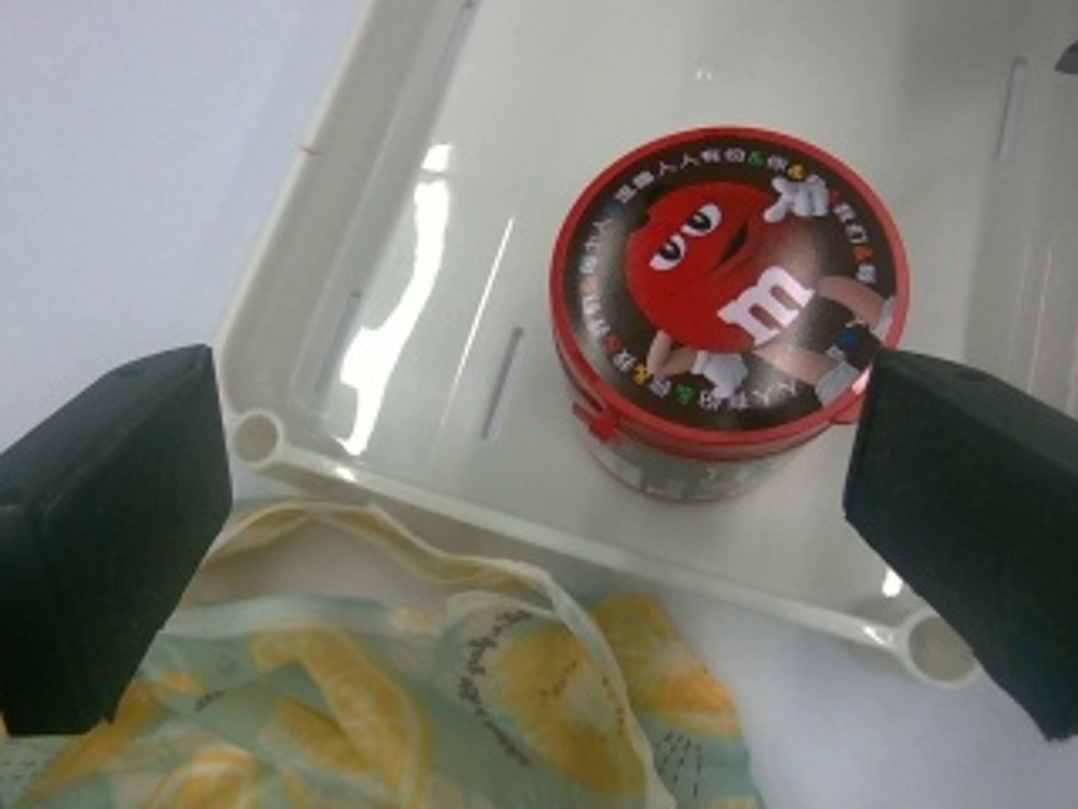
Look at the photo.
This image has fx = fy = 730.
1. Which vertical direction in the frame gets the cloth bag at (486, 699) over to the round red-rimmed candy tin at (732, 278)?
up
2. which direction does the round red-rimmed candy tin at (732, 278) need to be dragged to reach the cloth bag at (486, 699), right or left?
left
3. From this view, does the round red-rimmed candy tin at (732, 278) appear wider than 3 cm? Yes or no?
yes
